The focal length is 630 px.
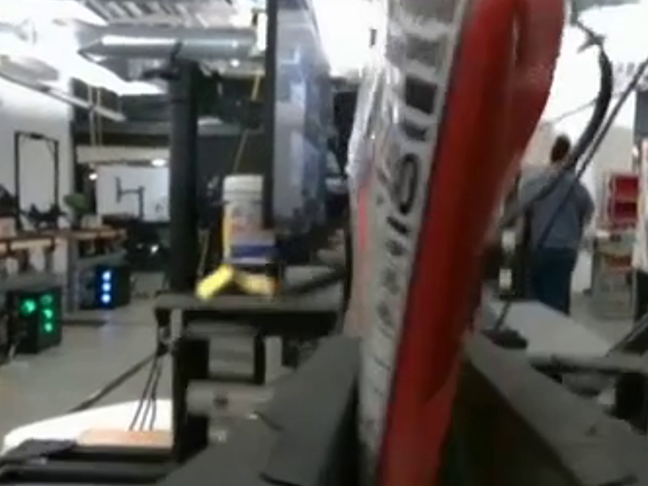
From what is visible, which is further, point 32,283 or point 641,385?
point 32,283

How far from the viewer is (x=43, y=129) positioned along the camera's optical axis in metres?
5.426

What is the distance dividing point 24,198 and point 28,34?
51.41 inches

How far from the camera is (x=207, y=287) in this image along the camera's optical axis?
1.103 meters

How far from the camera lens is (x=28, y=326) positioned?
4.800 m

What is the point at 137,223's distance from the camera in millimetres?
5649

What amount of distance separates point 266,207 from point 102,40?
4.941 m

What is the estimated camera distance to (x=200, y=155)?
1.150m

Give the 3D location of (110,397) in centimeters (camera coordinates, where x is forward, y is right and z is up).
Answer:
(371.7, -124.8, -90.5)

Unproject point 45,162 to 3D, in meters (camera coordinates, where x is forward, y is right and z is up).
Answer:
(5.360, -2.310, 0.663)

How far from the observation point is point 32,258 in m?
5.196

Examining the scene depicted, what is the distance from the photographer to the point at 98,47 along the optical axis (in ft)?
17.314

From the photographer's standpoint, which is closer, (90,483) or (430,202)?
(430,202)

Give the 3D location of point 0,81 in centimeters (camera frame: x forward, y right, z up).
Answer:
(526.8, -262.9, 131.8)

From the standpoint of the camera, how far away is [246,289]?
110.4 centimetres

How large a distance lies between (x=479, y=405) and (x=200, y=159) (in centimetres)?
110.4

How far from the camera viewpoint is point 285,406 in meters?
0.077

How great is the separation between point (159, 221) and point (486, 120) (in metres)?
5.854

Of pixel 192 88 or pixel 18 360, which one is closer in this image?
pixel 192 88

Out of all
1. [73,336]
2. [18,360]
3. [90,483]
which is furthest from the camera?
[73,336]

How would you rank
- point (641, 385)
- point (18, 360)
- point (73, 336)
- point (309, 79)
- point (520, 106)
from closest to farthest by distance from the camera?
1. point (520, 106)
2. point (641, 385)
3. point (309, 79)
4. point (18, 360)
5. point (73, 336)

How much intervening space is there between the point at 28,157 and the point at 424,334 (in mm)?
5824

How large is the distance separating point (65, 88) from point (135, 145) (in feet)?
2.352
